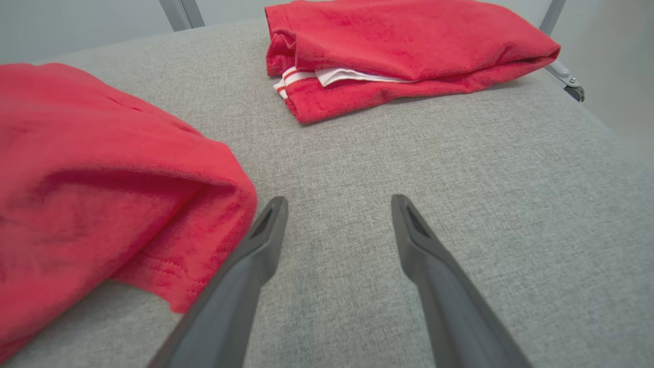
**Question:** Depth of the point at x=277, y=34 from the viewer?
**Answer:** About 19.4 cm from the camera.

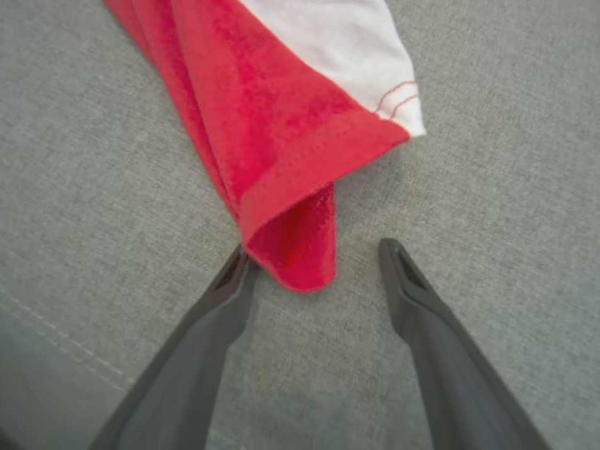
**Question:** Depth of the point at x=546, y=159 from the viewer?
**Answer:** About 10.9 cm from the camera.

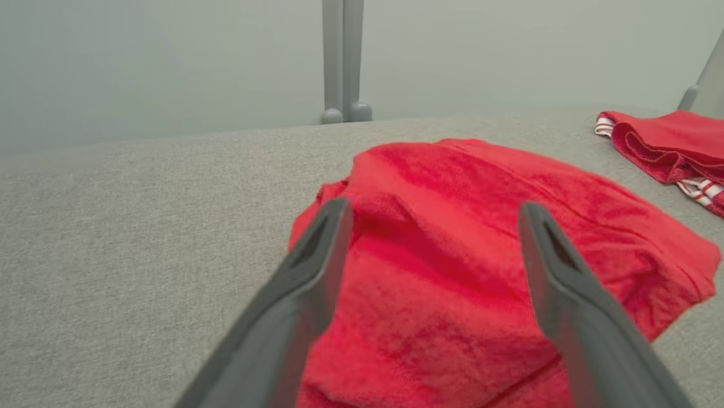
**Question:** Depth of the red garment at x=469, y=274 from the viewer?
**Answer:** About 16.6 cm from the camera.

